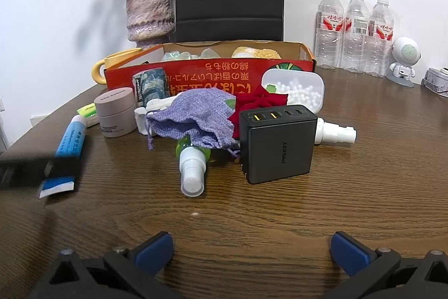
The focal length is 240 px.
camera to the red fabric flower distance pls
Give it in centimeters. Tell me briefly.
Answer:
Approximately 20.8 cm.
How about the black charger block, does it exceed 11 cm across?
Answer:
no
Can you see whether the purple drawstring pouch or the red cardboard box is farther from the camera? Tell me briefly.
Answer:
The red cardboard box is deeper.
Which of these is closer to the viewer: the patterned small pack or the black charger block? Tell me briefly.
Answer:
The black charger block is in front.
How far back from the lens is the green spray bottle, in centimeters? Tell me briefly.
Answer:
Roughly 17.9 cm.
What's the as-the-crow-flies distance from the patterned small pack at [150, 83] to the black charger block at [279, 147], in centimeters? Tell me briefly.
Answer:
I get 21.2 cm.
